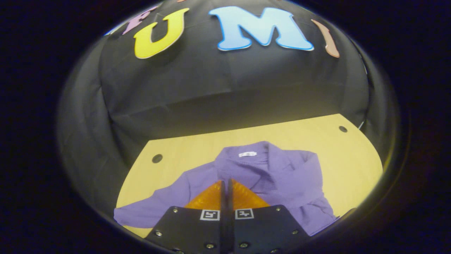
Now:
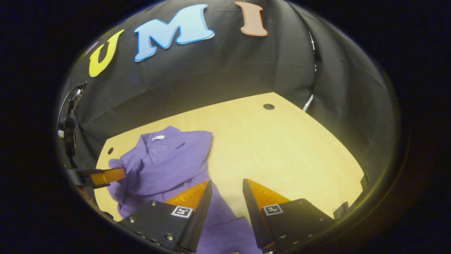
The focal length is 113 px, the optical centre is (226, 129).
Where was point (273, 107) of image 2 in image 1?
[346, 130]
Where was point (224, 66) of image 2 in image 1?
[314, 82]
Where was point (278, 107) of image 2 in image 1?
[349, 130]
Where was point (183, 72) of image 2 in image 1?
[279, 79]
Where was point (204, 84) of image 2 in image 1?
[296, 98]
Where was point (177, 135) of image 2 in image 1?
[279, 154]
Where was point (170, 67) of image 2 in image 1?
[266, 69]
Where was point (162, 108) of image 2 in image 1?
[243, 116]
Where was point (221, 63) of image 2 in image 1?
[312, 78]
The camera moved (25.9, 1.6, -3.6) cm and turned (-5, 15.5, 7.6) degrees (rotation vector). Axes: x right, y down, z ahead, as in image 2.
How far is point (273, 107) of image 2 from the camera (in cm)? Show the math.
Same point in image 1: (346, 130)
Lens distortion: too large to triangulate
Estimated depth ≈ 49.2 cm
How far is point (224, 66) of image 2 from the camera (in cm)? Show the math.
Same point in image 1: (314, 82)
Lens distortion: too large to triangulate
Estimated depth ≈ 44.3 cm
